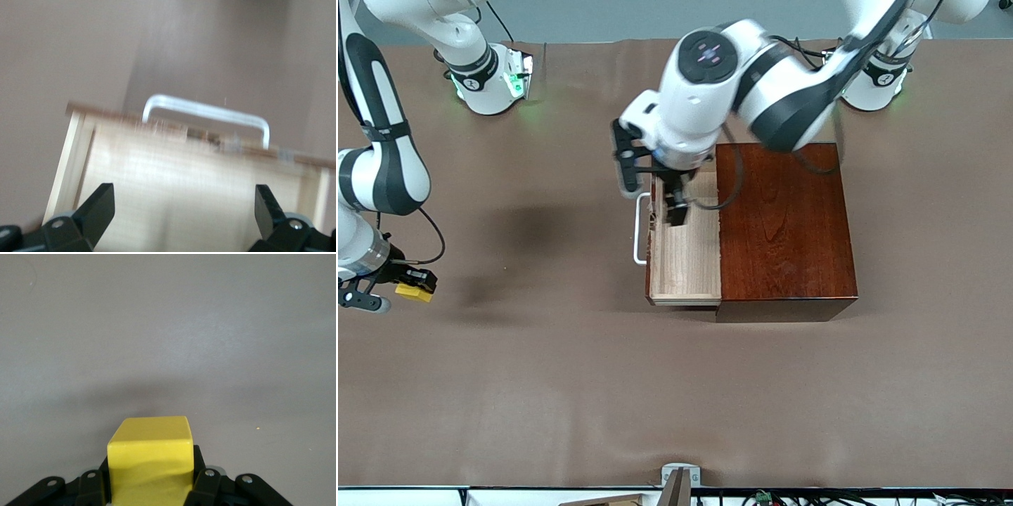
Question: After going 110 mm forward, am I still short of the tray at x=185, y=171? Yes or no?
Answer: Yes

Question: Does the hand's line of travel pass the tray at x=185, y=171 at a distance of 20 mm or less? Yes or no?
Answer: No

